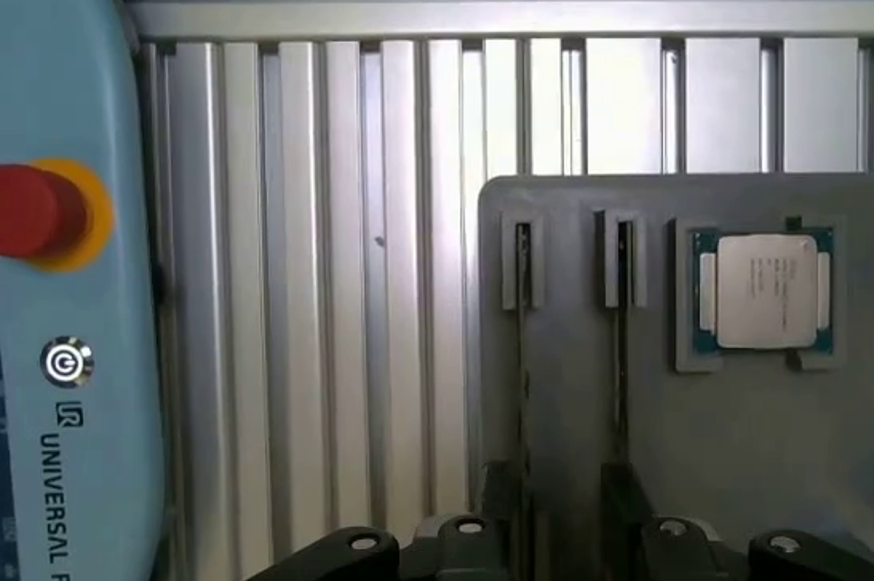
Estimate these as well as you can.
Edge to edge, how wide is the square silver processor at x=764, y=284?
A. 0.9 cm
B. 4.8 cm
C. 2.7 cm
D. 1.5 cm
B
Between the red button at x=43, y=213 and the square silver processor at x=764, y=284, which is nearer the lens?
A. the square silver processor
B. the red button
B
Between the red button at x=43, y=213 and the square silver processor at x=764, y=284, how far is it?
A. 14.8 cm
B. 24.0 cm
B
